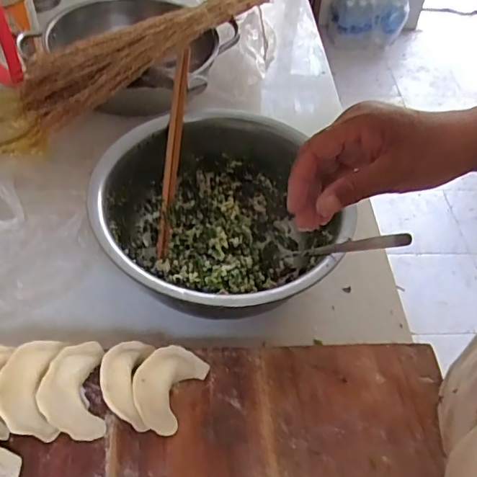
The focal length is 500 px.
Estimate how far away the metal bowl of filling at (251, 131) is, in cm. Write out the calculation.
Edge pixels: (86, 210), (357, 210)
Physical size ≈ 29.6 cm
Apparent size = 357 - 86 = 271 px
Depth = focal length · physical size / apparent size = 500 · 29.6 / 271 = 54.6 cm
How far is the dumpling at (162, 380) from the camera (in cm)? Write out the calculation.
Edge pixels: (190, 351), (148, 428)
Physical size ≈ 7.3 cm
Apparent size = √((190 - 148)² + (428 - 351)²) = 88 px
Depth = focal length · physical size / apparent size = 500 · 7.3 / 88 = 41.5 cm
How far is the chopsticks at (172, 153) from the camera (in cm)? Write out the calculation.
Edge pixels: (185, 47), (160, 259)
Physical size ≈ 24.3 cm
Apparent size = √((185 - 160)² + (259 - 47)²) = 213 px
Depth = focal length · physical size / apparent size = 500 · 24.3 / 213 = 57.0 cm
